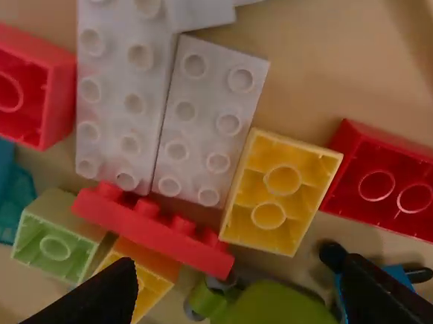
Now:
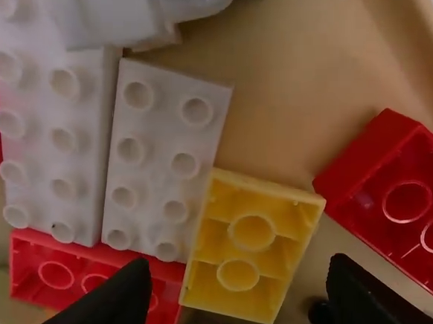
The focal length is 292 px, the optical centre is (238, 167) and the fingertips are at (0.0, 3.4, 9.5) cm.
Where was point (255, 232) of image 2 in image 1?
[284, 181]
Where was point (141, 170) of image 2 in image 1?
[193, 128]
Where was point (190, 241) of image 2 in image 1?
[233, 187]
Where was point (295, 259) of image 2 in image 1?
[316, 203]
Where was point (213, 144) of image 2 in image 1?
[252, 108]
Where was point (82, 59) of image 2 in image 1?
[154, 36]
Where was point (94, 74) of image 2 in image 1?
[162, 48]
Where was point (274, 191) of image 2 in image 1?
[303, 146]
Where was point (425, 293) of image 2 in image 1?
[416, 242]
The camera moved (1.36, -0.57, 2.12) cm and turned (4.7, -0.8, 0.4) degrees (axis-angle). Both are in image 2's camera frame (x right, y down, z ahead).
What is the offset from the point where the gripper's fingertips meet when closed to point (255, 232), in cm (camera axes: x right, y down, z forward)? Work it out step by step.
Match in image 1: (284, 181)
Lens distortion: small
Corrected for the turn = (284, 181) rotated by (-4.7, 0.8, -0.4) degrees = (289, 205)
Parallax in x = 289 - 255 = 34 px
Pixels from centre = 289 - 238 = 51 px
Depth = (focal length * move right - pixels from centre * move ahead) / parallax = (292 * 1.36 - 51 * 2.12) / 34 = (397.12 - 108.12) / 34 = 289 / 34 = 8.5 cm
Right of the camera = (x - centre x) * depth / focal length = (255 - 238) * 8.5 / 292 = 0.5 cm
Down from the camera = (y - centre y) * depth / focal length = (232 - 167) * 8.5 / 292 = 1.9 cm
From the fingertips = (right, down, depth) - fingertips = (0.5, 1.9, 8.5) - (0.0, 3.4, 9.5) = (0.5, -1.5, -1.0) cm
If I closed now, would that point be between the fingertips? no
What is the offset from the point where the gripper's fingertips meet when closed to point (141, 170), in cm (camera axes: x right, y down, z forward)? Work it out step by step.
Match in image 1: (193, 128)
Lens distortion: small
Corrected for the turn = (193, 128) rotated by (-4.7, 0.8, -0.4) degrees = (197, 153)
Parallax in x = 197 - 141 = 56 px
Pixels from centre = 197 - 238 = -41 px
Depth = (focal length * move right - pixels from centre * move ahead) / parallax = (292 * 1.36 - (-41) * 2.12) / 56 = (397.12 - (-86.92)) / 56 = 484.04 / 56 = 8.6 cm
Right of the camera = (x - centre x) * depth / focal length = (141 - 238) * 8.6 / 292 = -2.9 cm
Down from the camera = (y - centre y) * depth / focal length = (170 - 167) * 8.6 / 292 = 0.1 cm
From the fingertips = (right, down, depth) - fingertips = (-2.9, 0.1, 8.6) - (0.0, 3.4, 9.5) = (-2.9, -3.3, -0.9) cm
If I closed now, would that point be between the fingertips? no
